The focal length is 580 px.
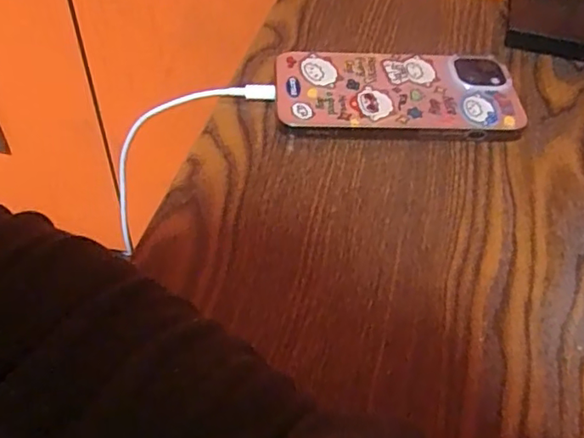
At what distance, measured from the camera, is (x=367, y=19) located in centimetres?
39.7

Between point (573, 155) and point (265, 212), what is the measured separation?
17.7cm

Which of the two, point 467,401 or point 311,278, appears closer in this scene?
point 467,401

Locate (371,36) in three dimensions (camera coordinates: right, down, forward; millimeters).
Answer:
(53, -123, 388)

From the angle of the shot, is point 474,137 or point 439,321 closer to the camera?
point 439,321

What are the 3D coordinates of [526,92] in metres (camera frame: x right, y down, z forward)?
(0.143, -0.077, 0.351)

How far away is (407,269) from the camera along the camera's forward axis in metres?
0.270

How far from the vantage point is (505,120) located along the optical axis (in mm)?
323

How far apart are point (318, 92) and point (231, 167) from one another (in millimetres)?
71

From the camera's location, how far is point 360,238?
27.8 centimetres

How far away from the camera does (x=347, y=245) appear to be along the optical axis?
0.901 ft

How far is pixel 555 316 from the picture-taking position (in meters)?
0.257

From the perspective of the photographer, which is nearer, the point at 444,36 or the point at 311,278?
the point at 311,278

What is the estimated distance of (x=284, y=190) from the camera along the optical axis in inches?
11.66

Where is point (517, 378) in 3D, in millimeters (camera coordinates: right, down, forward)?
(93, 65, 237)

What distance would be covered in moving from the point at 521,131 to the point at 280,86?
0.456ft

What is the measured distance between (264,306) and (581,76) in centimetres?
26.0

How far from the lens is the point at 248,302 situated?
0.838ft

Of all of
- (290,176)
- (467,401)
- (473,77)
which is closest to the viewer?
(467,401)

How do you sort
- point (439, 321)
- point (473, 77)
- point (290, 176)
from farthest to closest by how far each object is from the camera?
point (473, 77), point (290, 176), point (439, 321)

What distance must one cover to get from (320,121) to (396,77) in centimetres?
6.0

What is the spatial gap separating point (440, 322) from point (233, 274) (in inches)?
3.72

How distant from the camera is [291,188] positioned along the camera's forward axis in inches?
11.69
